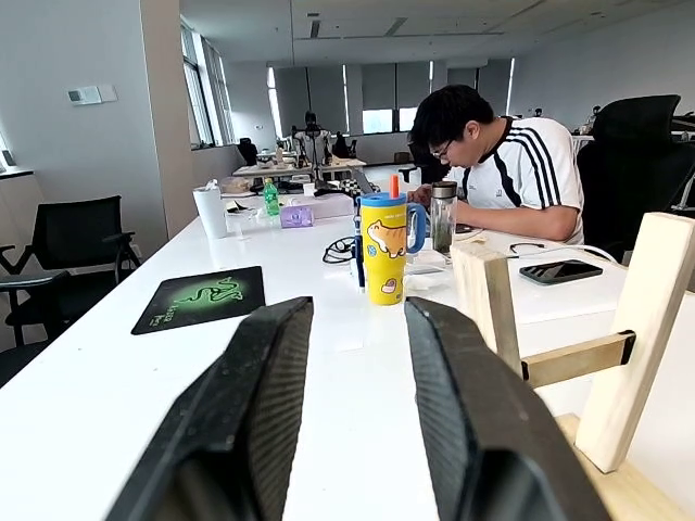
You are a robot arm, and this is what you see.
depth order the point at (485, 363) vs the point at (656, 261) - farther	the point at (656, 261)
estimated depth of the point at (671, 281)	246 millimetres
dist the point at (85, 486) to the point at (538, 253)	937 millimetres
camera-to-point at (538, 253) distance	833 millimetres
the point at (286, 289) depth value	756 millimetres
